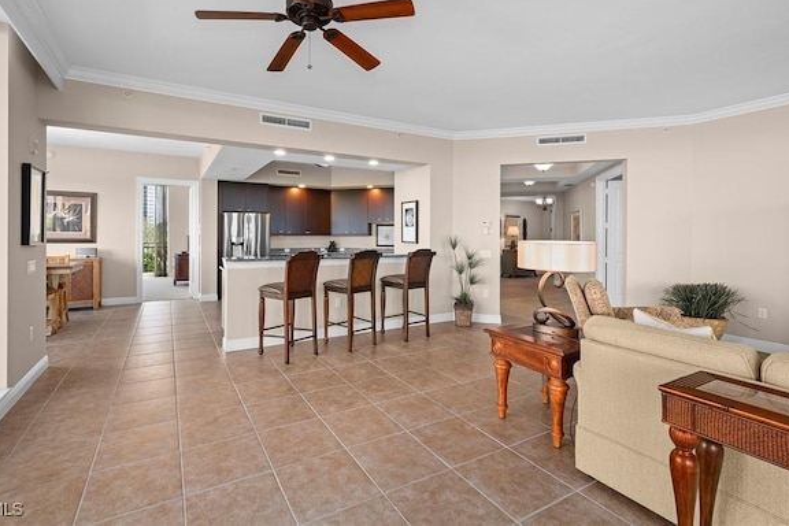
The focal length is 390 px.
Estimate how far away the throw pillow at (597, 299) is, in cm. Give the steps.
Edges: (589, 278), (604, 315)
Real size ≈ 28.5 cm
Apparent size = √((604 - 589)² + (315 - 278)²) = 40 px
Depth = focal length × real size / apparent size = 390 × 28.5 / 40 = 277.9 cm
